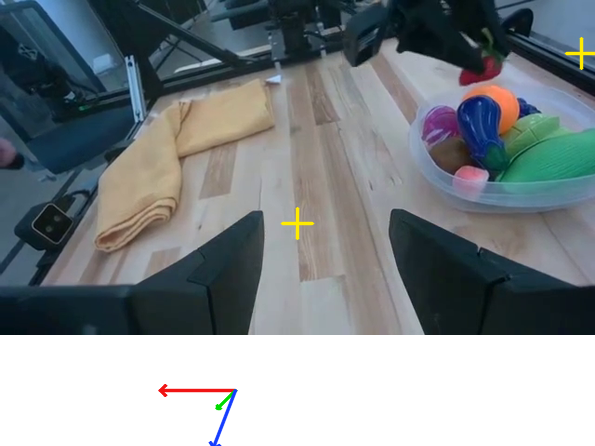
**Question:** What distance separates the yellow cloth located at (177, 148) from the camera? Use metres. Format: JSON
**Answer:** {"estimate_m": 0.506}

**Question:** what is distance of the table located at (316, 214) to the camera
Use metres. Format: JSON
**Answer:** {"estimate_m": 0.348}

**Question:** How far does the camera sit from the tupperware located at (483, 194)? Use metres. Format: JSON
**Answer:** {"estimate_m": 0.264}

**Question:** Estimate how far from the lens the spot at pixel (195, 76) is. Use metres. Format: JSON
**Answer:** {"estimate_m": 0.752}

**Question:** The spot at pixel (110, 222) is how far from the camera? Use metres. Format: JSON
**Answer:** {"estimate_m": 0.381}

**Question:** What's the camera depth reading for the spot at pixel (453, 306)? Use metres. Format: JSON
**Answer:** {"estimate_m": 0.069}

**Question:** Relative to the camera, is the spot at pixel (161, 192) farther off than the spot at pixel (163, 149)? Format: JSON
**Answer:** {"estimate": false}

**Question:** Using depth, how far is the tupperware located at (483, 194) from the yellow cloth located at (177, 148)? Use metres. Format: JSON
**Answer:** {"estimate_m": 0.443}

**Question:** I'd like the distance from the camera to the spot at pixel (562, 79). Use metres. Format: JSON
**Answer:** {"estimate_m": 0.431}

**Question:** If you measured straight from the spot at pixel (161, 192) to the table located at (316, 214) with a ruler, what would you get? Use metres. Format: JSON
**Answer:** {"estimate_m": 0.210}

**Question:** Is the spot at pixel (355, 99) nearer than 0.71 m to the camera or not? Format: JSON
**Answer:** {"estimate": true}

